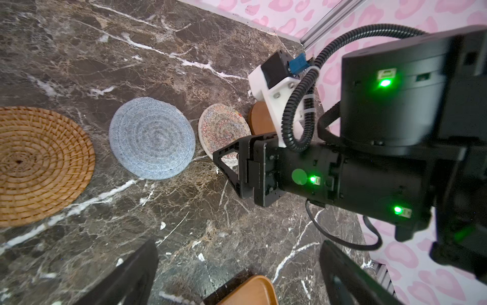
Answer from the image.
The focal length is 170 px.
Is the tool tip left of the wooden coaster located at (46,146)? -> No
The grey-blue coaster located at (151,134) is on the left or the right of the end effector? -> Left
How much further along its pointing direction must the tool tip go to reach the level of the wooden coaster located at (46,146)? No need to be exact. -> 10 cm
How far ahead of the fingertips, in the direction they point, is the grey-blue coaster located at (151,134)? No need to be exact. -> 15 cm
